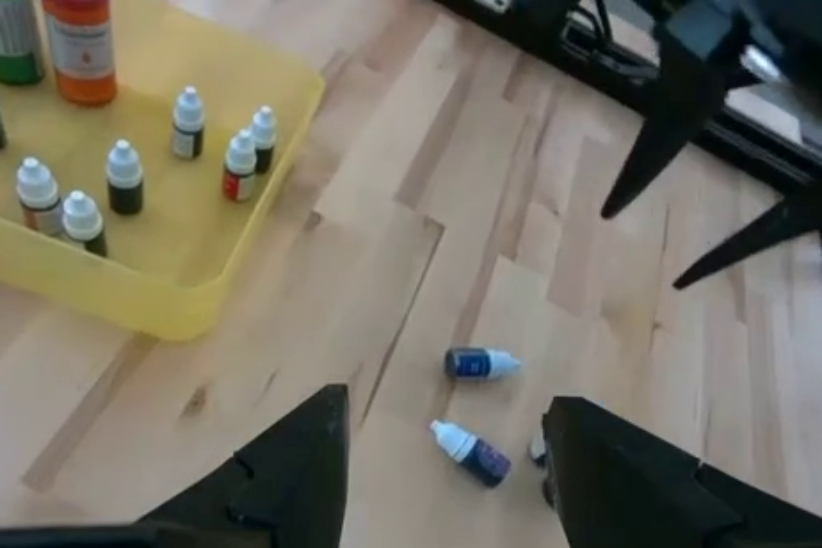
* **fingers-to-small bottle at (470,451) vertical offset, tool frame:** 124 millimeters down
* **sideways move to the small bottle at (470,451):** 27 millimeters right
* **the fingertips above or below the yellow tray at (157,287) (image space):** below
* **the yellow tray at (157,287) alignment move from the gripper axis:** 120 millimeters left, 22 millimeters down
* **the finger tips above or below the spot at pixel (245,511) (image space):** above
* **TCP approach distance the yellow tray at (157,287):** 149 millimeters
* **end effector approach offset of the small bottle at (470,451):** 176 millimeters
